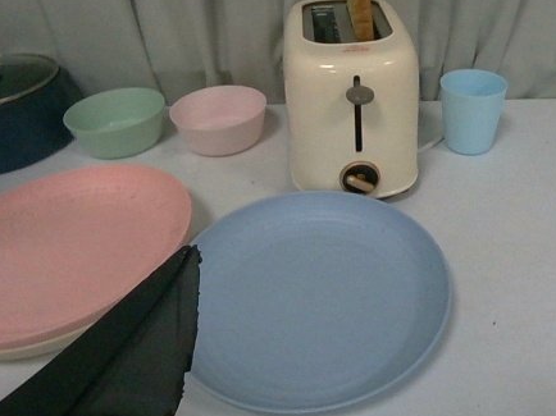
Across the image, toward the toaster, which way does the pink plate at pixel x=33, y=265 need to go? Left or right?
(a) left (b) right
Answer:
b
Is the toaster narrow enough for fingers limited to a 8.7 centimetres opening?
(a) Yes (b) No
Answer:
b
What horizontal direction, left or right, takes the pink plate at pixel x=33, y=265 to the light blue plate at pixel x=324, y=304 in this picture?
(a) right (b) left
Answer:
a
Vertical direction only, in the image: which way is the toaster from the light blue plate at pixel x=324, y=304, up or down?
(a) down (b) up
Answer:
b
